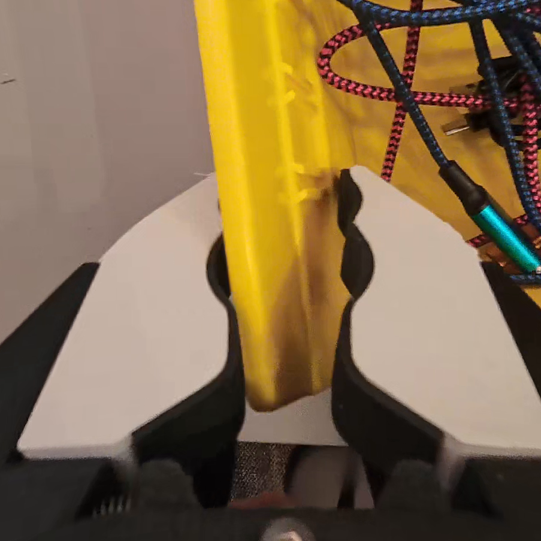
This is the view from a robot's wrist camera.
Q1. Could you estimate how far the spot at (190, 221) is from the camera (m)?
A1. 0.104 meters

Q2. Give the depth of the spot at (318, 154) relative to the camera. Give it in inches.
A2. 4.9 inches

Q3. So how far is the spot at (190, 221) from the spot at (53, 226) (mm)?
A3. 149 millimeters

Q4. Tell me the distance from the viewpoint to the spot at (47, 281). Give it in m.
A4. 0.232 meters

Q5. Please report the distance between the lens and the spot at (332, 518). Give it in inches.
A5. 2.1 inches

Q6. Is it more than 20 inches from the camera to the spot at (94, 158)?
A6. No

